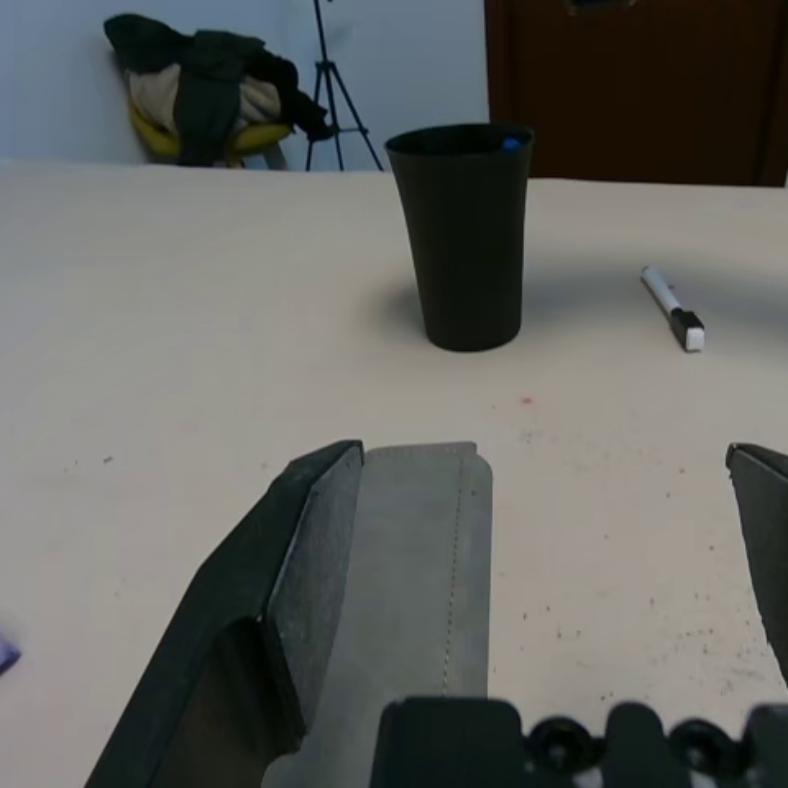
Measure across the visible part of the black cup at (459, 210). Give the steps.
Real span ≈ 13.2 cm
Endpoints: (459, 125), (459, 350)
Span in pixels = 350 - 125 = 225 px
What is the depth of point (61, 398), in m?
0.367
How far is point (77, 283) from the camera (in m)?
0.516
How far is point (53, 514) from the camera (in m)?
0.284
